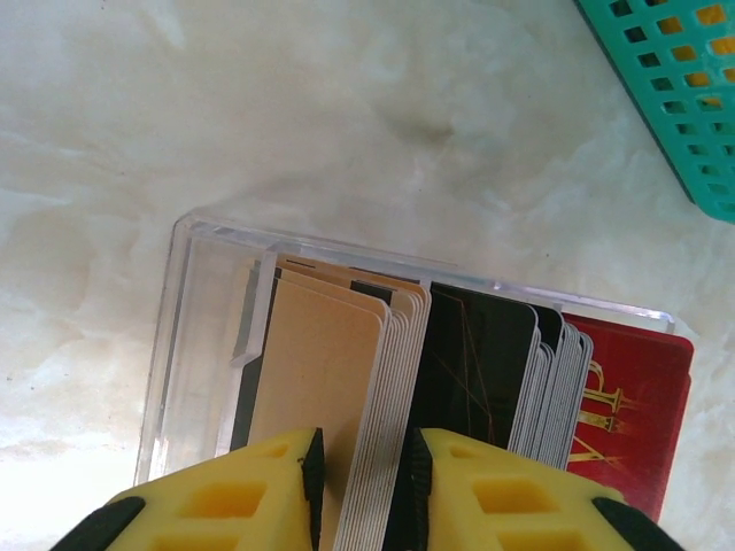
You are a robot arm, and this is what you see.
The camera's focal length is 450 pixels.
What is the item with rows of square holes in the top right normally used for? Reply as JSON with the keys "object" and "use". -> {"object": "green plastic basket", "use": "holding and carrying small items"}
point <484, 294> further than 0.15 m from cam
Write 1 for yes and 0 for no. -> 0
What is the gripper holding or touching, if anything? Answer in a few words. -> Possibly touching the cards; contact unclear
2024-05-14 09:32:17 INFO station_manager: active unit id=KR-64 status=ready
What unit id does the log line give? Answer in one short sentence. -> The unit id is KR-64.
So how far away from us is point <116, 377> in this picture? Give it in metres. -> About 0.123 m
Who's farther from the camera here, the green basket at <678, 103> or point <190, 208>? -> The green basket at <678, 103>
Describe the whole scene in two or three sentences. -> A clear plastic box filled with tan, black and red cards sits on a pale, marbled surface. A yellow gripper with black tips reaches in from the bottom edge, over the cards. Part of a green basket with square holes shows in the top right corner.
